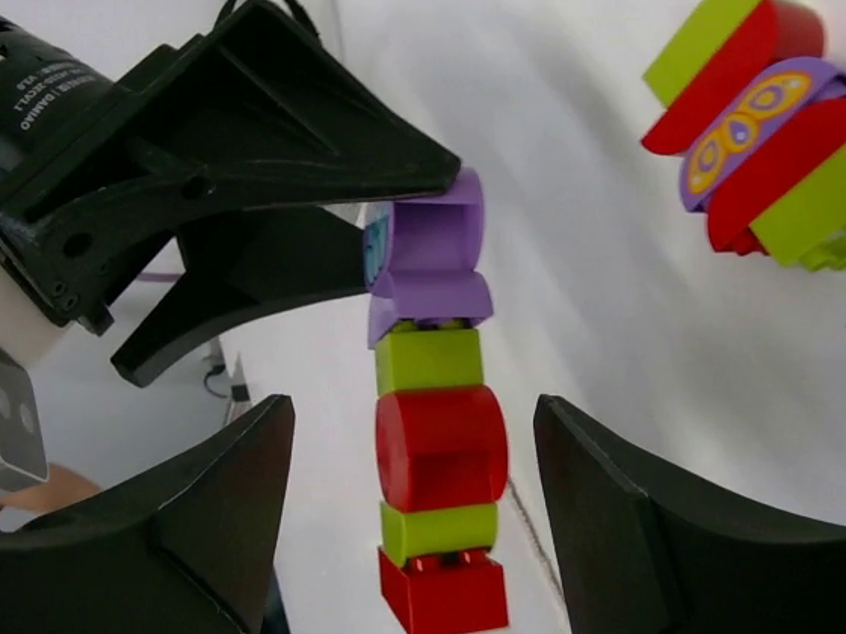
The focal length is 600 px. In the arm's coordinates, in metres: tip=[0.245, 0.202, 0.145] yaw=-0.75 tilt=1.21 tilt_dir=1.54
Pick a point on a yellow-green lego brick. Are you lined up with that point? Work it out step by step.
Yellow-green lego brick: at (722, 11)
Where the gripper would land if lowered straight down: (768, 362)
Offset right in the image ≈ -0.002 m
Offset up in the image ≈ 0.125 m
Image right, in the arm's axes = (cos(yaw), sin(yaw)) = (cos(-0.75), sin(-0.75)) = (0.732, -0.682)
Image up, in the arm's axes = (-sin(yaw), cos(yaw)) = (0.682, 0.732)
Move = offset right * image right + offset up * image up = -0.002 * (0.732, -0.682) + 0.125 * (0.682, 0.732) = (0.084, 0.093) m
New position = tip + move = (0.245, 0.202) + (0.084, 0.093) = (0.329, 0.295) m
Distance to move = sqrt(0.084^2 + 0.093^2) = 0.125 m
Lined up (within 0.02 m)? 0.125 >= 0.02, so no
